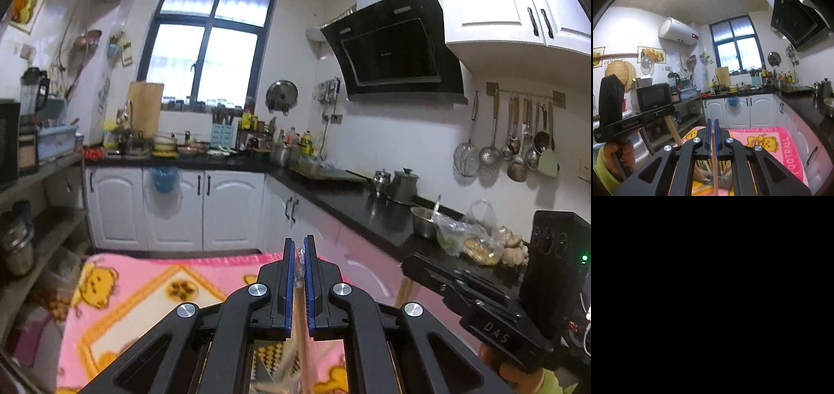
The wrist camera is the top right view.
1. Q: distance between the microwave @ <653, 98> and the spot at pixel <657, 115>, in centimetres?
88.1 centimetres
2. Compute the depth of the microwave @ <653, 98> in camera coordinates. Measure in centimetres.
83.4 centimetres
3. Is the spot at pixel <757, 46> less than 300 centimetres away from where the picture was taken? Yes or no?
yes
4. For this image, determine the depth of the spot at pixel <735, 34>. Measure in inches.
71.4 inches
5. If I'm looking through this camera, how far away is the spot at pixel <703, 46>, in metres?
2.043 metres
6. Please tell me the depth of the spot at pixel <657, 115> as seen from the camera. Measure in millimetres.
136 millimetres
